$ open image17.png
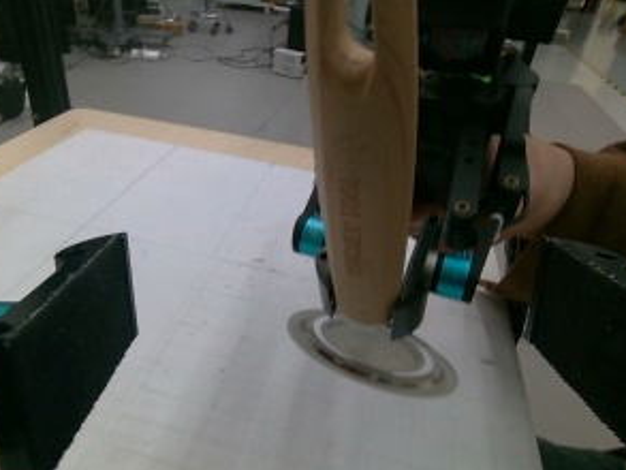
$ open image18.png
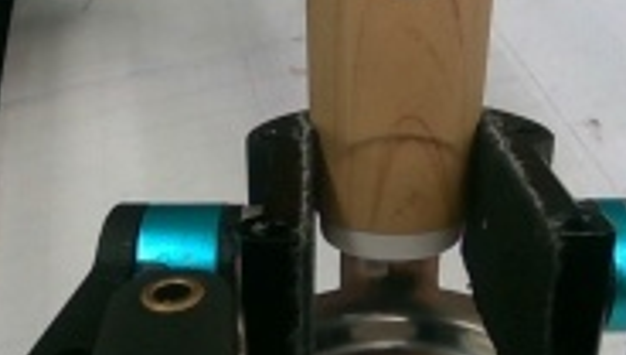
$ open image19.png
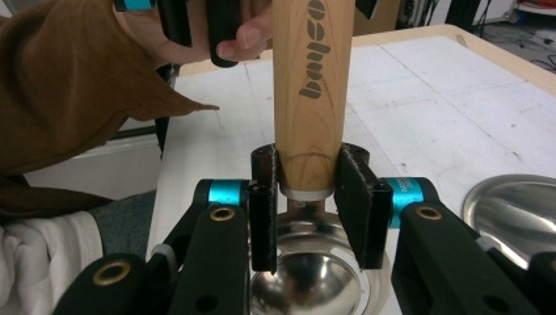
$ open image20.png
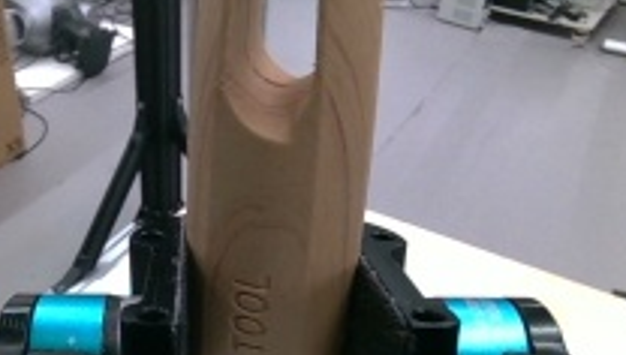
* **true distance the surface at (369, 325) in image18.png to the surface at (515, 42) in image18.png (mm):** 288
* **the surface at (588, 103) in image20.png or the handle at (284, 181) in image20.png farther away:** surface at (588, 103) in image20.png
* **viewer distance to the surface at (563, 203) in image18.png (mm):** 74
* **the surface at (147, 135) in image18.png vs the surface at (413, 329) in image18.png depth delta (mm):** 235
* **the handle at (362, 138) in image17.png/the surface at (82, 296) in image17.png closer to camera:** surface at (82, 296) in image17.png
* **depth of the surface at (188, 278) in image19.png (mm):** 48
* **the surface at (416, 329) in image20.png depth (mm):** 78
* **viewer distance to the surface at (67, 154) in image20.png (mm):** 1885
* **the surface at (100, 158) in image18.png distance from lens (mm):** 325
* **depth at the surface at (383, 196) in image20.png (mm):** 1883
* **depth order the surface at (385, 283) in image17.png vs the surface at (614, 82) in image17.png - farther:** surface at (614, 82) in image17.png
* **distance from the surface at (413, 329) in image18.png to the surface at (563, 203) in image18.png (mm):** 32
